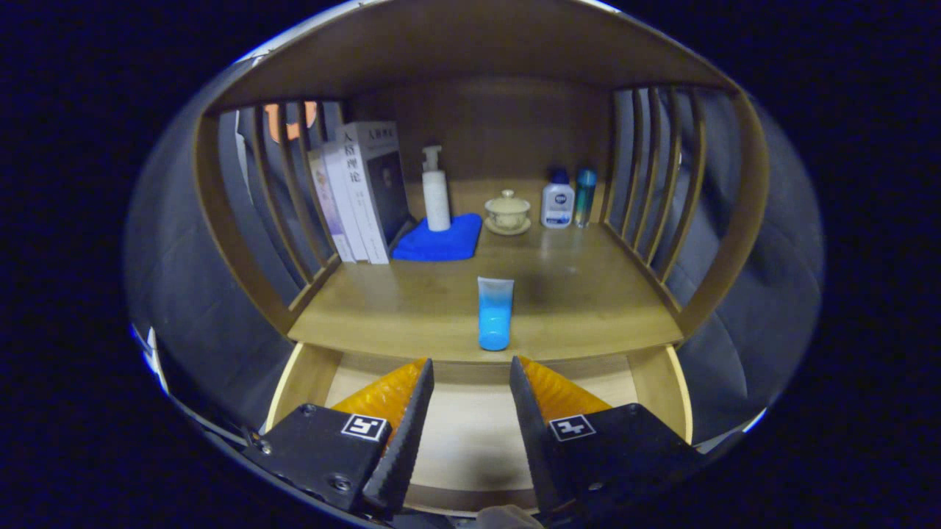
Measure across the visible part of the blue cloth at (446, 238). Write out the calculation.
Actual size ≈ 14.1 cm
Opposite edges: (398, 245), (477, 235)
Size in the image = √((477 − 398)² + (245 − 235)²) = 80 px
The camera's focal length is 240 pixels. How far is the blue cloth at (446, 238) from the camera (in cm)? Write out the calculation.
Depth = focal length × actual size / size in the image = 240 × 14.1 / 80 = 42.3 cm
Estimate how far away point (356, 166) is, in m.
0.27
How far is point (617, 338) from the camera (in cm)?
21.9
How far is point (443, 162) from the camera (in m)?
0.41
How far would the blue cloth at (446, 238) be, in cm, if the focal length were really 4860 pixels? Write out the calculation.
Depth = focal length × actual size / size in the image = 4860 × 14.1 / 80 = 856.6 cm
